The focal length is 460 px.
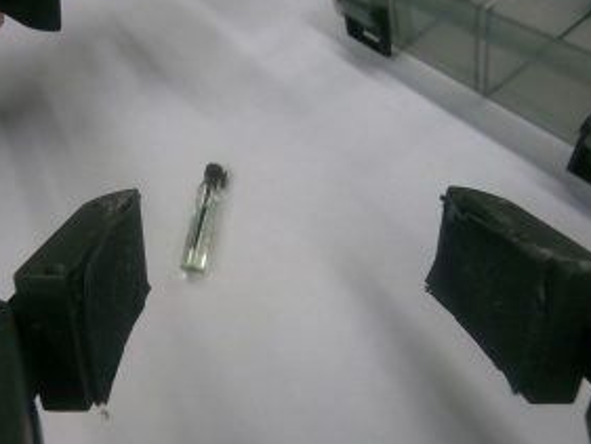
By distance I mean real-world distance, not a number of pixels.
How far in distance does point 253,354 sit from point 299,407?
25 millimetres

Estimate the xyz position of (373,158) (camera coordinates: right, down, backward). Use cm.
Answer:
(3.1, -2.6, -18.9)

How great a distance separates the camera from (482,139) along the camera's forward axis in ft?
0.586

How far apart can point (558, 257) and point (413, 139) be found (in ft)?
0.404

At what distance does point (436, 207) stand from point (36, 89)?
0.947 ft

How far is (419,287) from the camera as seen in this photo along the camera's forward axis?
0.157 m

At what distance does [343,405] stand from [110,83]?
9.52 inches

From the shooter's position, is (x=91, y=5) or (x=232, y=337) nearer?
(x=232, y=337)

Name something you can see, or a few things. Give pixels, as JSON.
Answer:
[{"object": "small clear glass vial", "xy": [200, 226]}]

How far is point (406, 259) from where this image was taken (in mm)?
163

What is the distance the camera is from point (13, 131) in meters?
0.295

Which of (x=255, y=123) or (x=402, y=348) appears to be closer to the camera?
(x=402, y=348)

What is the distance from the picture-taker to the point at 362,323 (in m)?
0.156

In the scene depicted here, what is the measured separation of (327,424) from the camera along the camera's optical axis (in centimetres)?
14.3

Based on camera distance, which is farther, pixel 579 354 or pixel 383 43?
pixel 383 43

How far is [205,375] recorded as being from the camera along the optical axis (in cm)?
16.3

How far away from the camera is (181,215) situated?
0.206 m

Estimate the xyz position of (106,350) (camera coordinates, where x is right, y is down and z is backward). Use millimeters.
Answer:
(-31, 21, -72)
